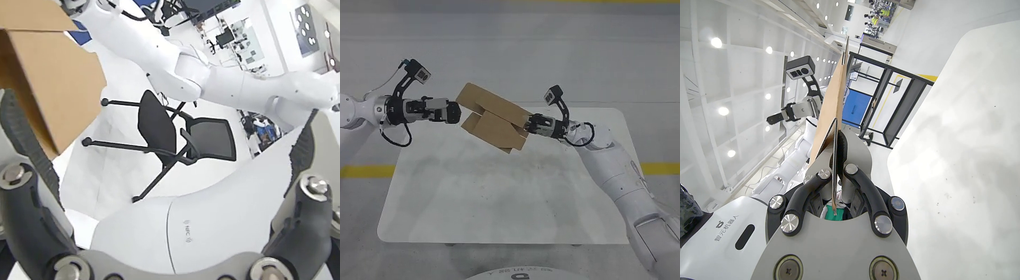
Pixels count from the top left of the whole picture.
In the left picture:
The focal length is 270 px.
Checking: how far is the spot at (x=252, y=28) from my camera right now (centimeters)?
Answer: Around 640 cm.
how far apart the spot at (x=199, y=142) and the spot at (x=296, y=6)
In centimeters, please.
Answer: Around 613 cm.
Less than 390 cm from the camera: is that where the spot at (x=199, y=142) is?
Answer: Yes.
